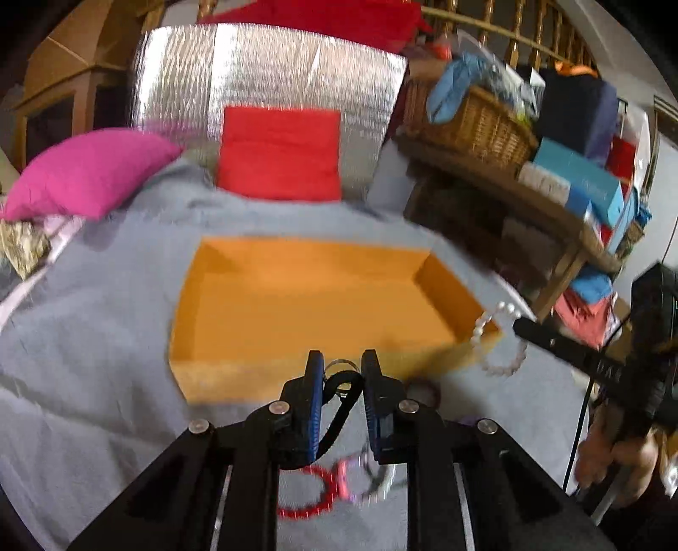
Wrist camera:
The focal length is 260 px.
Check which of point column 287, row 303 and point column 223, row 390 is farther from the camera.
point column 287, row 303
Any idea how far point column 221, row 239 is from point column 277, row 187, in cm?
45.5
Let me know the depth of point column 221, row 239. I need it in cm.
31.5
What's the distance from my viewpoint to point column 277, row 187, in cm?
70.4
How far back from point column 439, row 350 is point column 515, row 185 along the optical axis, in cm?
23.3
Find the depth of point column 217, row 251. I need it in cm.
32.3
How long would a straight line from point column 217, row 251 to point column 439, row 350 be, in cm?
30.1
